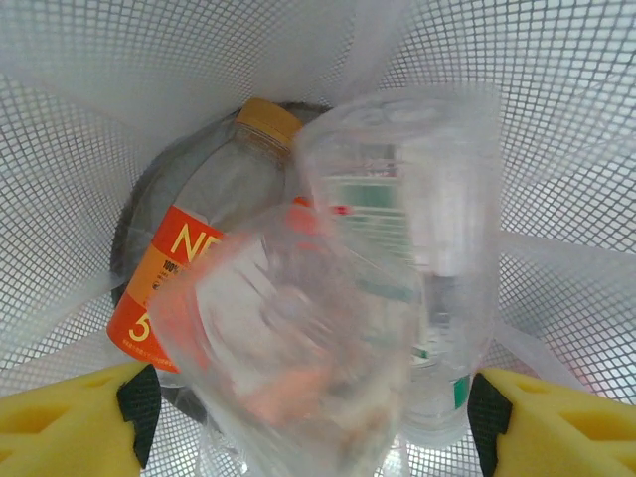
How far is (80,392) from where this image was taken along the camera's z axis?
7.4 cm

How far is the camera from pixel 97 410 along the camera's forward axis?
0.069m

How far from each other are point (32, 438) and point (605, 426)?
0.316ft

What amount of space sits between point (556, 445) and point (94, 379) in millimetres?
87

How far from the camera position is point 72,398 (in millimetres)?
72

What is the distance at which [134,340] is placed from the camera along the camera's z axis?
0.649 feet

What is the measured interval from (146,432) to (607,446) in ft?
0.288

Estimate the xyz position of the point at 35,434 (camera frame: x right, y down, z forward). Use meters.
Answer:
(-0.044, 0.031, 0.062)

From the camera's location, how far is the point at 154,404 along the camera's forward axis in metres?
0.091

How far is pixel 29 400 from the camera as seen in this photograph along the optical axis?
7.1 centimetres

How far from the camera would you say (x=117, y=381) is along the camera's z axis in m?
0.080

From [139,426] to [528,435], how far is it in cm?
7.8

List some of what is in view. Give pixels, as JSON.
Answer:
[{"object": "blurred clear bottle", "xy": [298, 339]}, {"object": "green-striped bottle", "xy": [437, 248]}, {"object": "orange-labelled bottle", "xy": [149, 296]}]

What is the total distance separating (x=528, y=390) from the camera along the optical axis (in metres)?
0.079

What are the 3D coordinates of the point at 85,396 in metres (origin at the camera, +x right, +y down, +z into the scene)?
(-0.042, 0.029, 0.073)
